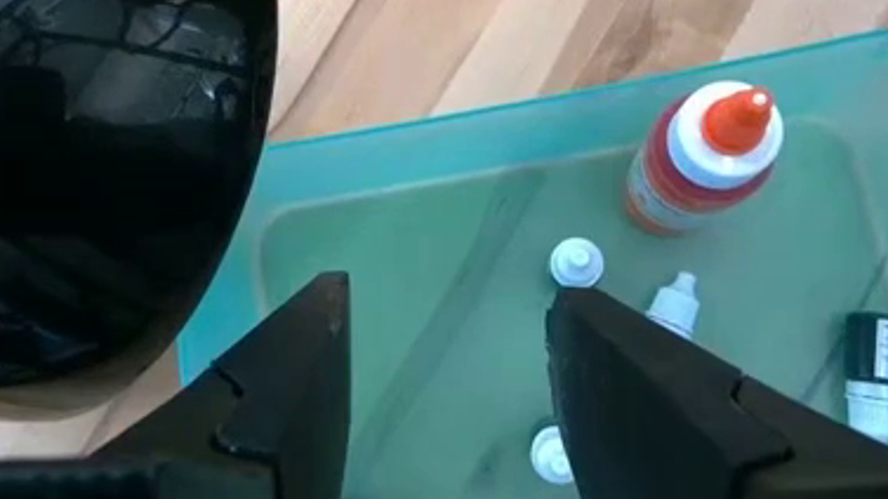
Rotate the picture 90 degrees anticlockwise: which edge, top or bottom, is the small bottle at (703, 161) now closer to? -> top
Is it true that the white cap at (578, 262) is anywhere but the right half of the image? -> no
